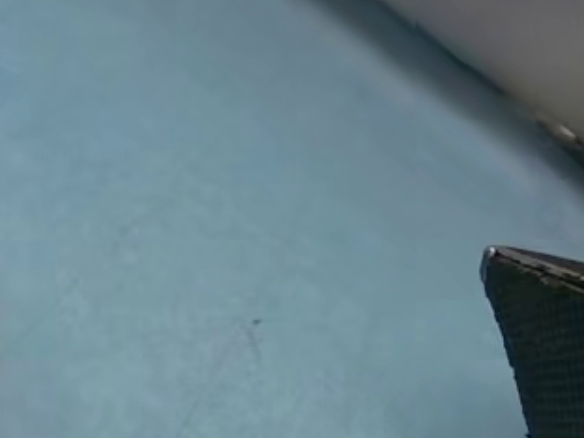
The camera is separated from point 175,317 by 22.6 cm.
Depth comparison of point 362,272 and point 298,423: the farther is point 362,272.
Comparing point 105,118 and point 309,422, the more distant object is point 105,118.
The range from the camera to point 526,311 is 10.0 cm.
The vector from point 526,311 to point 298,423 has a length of 13.7 cm.
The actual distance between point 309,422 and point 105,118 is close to 13.1 cm.
